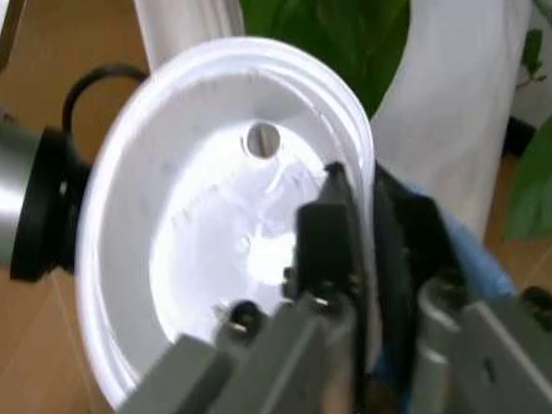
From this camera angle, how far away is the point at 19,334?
810 mm

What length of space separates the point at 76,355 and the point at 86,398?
81 millimetres

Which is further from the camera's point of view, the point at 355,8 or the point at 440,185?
the point at 440,185

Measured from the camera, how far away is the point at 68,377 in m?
0.722

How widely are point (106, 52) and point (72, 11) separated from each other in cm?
8.9

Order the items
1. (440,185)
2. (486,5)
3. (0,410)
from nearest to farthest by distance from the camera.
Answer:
(486,5) → (440,185) → (0,410)

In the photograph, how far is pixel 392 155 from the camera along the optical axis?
0.440m

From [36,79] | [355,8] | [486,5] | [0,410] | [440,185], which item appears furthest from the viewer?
[36,79]

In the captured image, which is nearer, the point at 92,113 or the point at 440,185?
the point at 440,185

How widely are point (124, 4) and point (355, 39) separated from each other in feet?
2.634

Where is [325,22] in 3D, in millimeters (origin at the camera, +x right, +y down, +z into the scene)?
(35, -98, 278)

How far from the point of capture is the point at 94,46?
0.913 m

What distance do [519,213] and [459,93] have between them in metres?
0.158

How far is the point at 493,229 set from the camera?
715 mm

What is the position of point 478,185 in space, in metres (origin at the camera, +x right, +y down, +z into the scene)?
(0.270, -0.021, 0.511)

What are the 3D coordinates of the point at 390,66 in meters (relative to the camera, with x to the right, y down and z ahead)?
(0.086, -0.080, 0.294)

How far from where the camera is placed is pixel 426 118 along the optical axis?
0.418 metres

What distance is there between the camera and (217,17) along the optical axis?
75.3 centimetres

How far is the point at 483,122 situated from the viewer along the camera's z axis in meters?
0.451

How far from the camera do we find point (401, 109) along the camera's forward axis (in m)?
0.411

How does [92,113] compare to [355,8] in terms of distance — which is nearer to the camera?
[355,8]

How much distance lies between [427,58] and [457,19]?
3.9 cm

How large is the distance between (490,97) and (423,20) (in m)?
0.137
